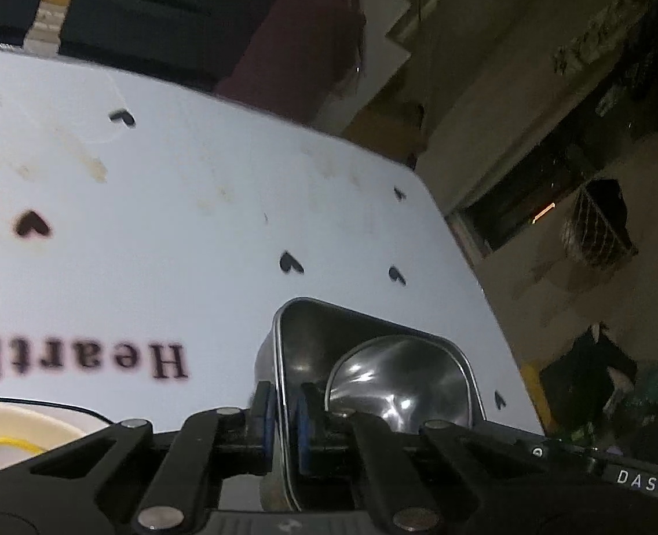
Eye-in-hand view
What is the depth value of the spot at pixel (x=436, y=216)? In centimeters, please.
70.4
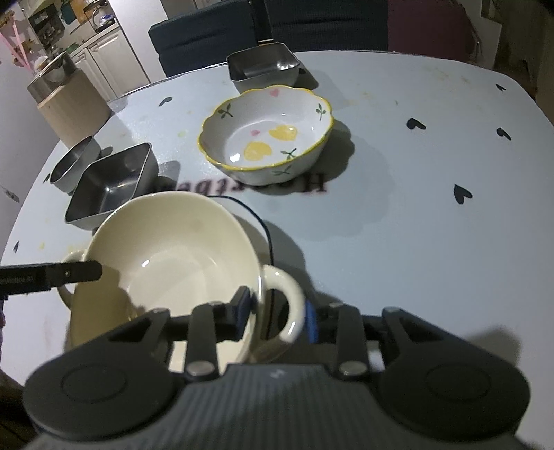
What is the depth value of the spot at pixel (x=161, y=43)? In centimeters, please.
66.4
